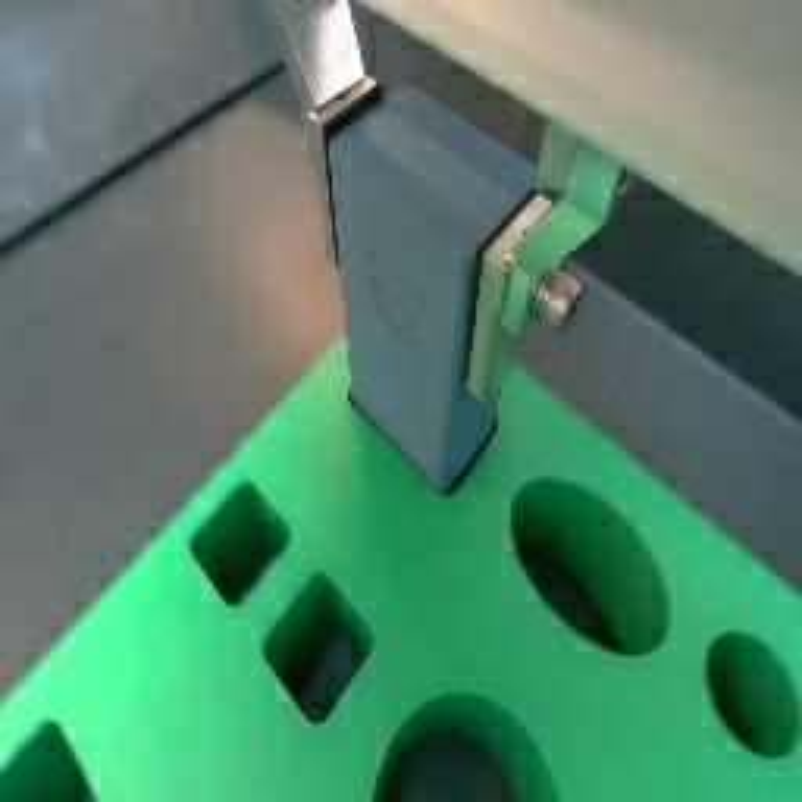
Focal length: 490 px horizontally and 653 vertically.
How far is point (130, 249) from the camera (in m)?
0.312
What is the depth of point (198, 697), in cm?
14.8
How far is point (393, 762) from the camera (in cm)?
16.0
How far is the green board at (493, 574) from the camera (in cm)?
16.5
